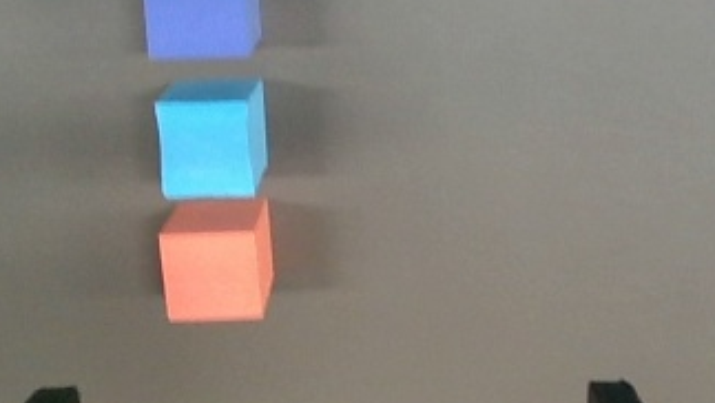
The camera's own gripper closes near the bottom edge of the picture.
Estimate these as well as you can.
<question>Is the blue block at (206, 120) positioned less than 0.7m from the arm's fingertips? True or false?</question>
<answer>True.</answer>
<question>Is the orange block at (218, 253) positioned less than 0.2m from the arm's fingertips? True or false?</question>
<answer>False.</answer>
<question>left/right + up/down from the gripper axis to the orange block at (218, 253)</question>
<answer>0.097m left, 0.091m down.</answer>
